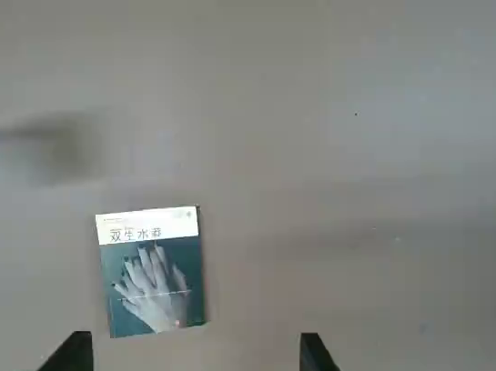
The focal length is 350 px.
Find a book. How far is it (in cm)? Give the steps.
Pixel: (152, 263)
Edge pixels: (146, 210), (159, 332)
Apparent span = √((159 − 146)² + (332 − 210)²) = 123 px
Actual span ≈ 21.1 cm
Depth = focal length × actual span / apparent span = 350 × 21.1 / 123 = 60.0 cm
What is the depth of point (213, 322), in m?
0.633
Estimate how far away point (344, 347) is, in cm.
63.1
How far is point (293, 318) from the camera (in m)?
0.625
